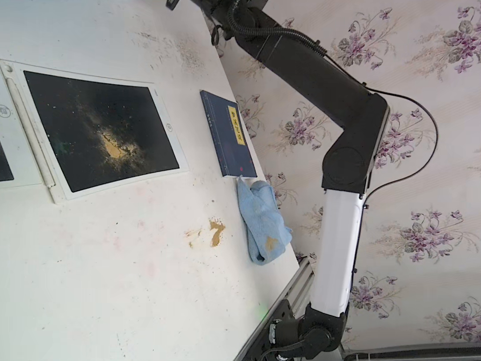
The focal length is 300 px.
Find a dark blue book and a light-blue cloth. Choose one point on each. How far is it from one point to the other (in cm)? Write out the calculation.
Dark blue book: pixel (222, 109), depth: about 68.9 cm
Light-blue cloth: pixel (269, 236), depth: about 65.3 cm
Gap in the image plane: about 28.8 cm
Depth gap = 68.9 - 65.3 = 3.6 cm
Straight-line distance = sqrt(gap in the image plane^2 + depth gap^2) = sqrt(28.8^2 + 3.6^2) = 29.0 cm
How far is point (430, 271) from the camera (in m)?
0.725
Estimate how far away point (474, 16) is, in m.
0.599
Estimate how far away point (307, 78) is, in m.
0.449
